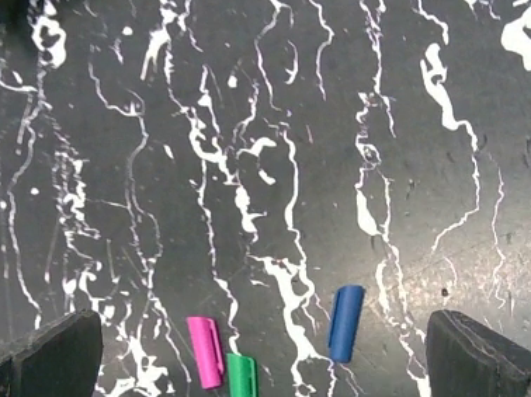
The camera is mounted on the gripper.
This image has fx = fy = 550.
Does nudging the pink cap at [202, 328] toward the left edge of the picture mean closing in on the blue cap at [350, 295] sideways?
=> no
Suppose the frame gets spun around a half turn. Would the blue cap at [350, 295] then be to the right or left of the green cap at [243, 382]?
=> left
